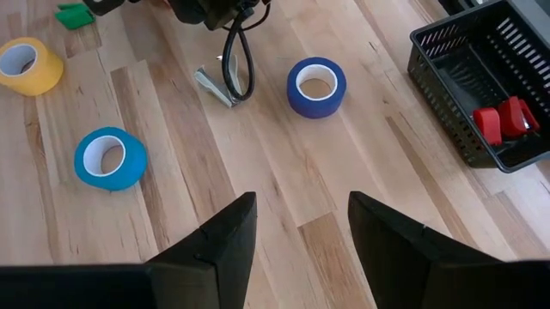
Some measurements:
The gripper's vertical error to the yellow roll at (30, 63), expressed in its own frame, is 0.042 m up.
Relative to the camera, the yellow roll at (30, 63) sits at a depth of 0.329 m.
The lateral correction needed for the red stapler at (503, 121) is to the right.
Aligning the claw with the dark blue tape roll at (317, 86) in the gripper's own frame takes 0.030 m to the right and 0.018 m up.
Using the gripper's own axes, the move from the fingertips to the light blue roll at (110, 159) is 0.195 m to the left, 0.053 m down and 0.179 m forward.
